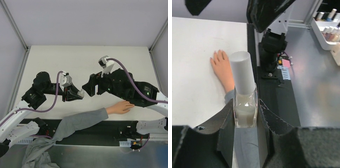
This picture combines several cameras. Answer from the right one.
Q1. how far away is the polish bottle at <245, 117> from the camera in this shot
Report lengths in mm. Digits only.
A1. 116

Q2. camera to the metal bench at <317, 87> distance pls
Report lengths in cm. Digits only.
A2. 55

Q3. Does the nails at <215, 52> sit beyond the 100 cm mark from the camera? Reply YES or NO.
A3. NO

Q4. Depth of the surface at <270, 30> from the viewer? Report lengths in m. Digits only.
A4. 0.44

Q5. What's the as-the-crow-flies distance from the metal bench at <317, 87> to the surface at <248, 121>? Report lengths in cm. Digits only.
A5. 49

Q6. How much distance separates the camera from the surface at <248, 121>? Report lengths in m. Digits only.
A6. 0.12

